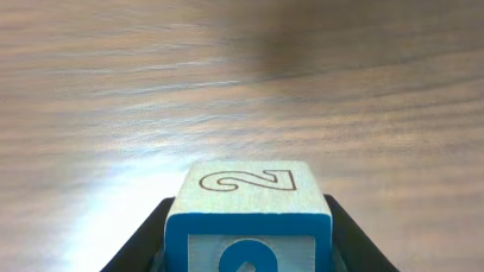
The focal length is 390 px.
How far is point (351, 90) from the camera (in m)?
0.150
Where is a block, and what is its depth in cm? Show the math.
Pixel: (249, 221)
Edge pixels: (165, 231), (331, 231)
Size in the image = 331 − 165 = 166 px
True size ≈ 3.0 cm
Depth = focal length × true size / size in the image = 390 × 3.0 / 166 = 7.0 cm
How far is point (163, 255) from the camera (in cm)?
7.2
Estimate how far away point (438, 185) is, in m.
0.151
